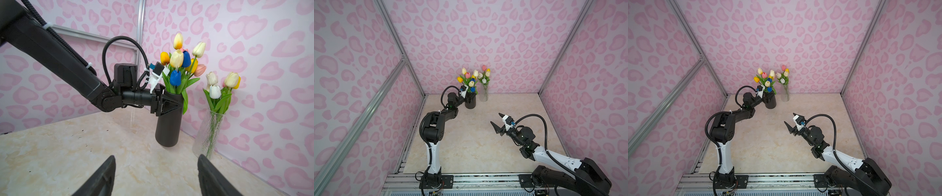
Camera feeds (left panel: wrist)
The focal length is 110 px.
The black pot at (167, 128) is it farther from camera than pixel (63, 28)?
no
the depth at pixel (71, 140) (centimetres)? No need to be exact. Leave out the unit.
44
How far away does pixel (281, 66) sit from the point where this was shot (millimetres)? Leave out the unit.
370
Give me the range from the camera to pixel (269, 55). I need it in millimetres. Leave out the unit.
386
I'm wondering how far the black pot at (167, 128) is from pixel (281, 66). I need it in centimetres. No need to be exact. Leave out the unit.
43
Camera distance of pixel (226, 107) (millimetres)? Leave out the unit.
390
